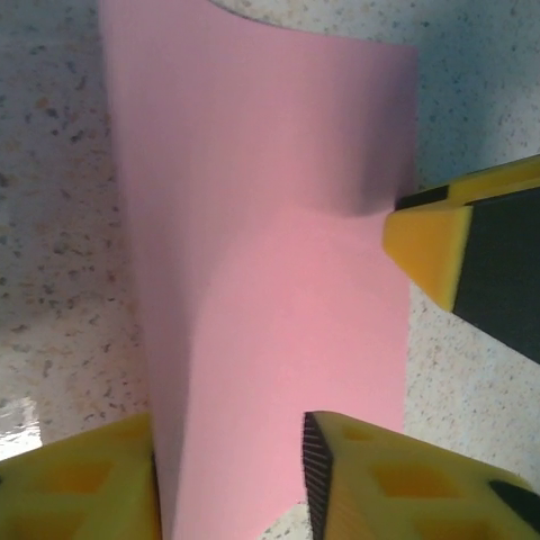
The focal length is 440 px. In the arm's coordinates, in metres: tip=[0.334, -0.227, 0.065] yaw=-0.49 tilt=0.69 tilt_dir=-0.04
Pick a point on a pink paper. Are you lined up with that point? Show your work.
Pink paper: at (263, 137)
Going straight down, the gripper lands at: (142, 353)
Error right in the picture: about 0.045 m
Error up in the picture: about 0.067 m
Picture right, in the arm's axes = (cos(yaw), sin(yaw)) = (cos(-0.49), sin(-0.49)) = (0.882, -0.471)
Picture up, in the arm's axes = (-sin(yaw), cos(yaw)) = (0.471, 0.882)
Move = error right * picture right + error up * picture up = 0.045 * (0.882, -0.471) + 0.067 * (0.471, 0.882) = (0.071, 0.038) m
Target = tip + move = (0.334, -0.227) + (0.071, 0.038) = (0.405, -0.189) m
Distance to move = sqrt(0.071^2 + 0.038^2) = 0.081 m
Lined up (within 0.02 m)? 0.081 >= 0.02, so no
